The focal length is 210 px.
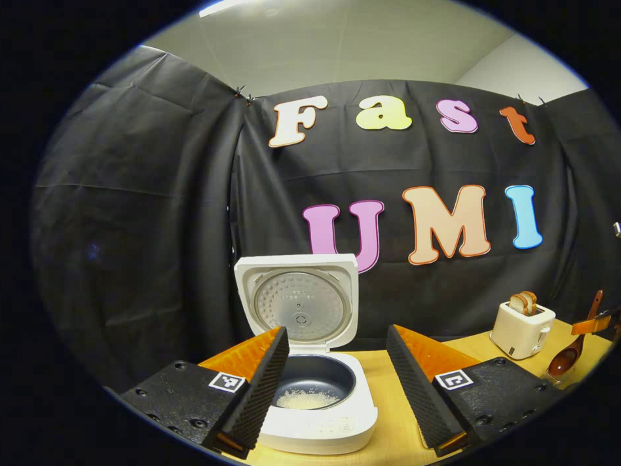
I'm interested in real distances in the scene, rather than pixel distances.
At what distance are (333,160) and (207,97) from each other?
659mm

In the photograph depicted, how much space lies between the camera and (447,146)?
0.60 m

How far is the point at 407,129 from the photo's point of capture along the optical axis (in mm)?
665

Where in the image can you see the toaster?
[521,322]

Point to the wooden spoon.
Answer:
(569, 354)

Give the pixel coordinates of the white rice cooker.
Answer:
[317, 417]

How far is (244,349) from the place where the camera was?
0.11 meters

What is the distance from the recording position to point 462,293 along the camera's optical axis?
1.863ft

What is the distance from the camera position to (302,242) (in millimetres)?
813

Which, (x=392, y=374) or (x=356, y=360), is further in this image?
(x=392, y=374)

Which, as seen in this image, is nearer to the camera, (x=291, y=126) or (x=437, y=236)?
(x=437, y=236)

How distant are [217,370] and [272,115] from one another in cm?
113.6

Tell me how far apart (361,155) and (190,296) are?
2.763 feet

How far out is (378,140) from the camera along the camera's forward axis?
0.71 metres

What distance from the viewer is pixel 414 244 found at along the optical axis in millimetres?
641

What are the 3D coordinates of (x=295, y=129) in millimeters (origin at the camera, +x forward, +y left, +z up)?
(856, 81, 538)

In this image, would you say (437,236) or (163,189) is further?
(437,236)

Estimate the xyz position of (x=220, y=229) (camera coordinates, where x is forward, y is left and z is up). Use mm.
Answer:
(761, 351, 18)

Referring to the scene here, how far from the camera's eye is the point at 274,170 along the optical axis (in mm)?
858

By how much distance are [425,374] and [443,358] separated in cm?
2.1
